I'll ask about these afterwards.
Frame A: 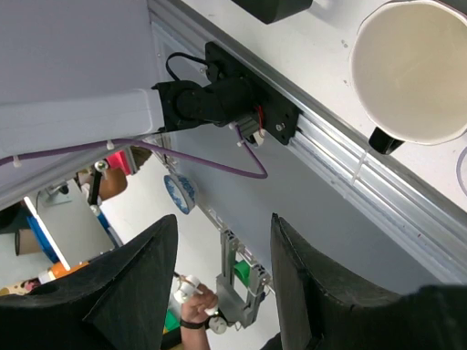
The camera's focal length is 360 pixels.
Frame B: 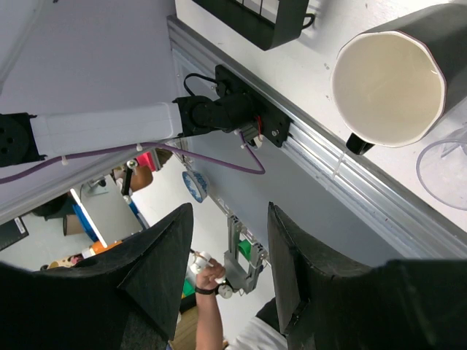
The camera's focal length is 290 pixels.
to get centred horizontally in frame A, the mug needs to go left.
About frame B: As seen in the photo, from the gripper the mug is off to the right.
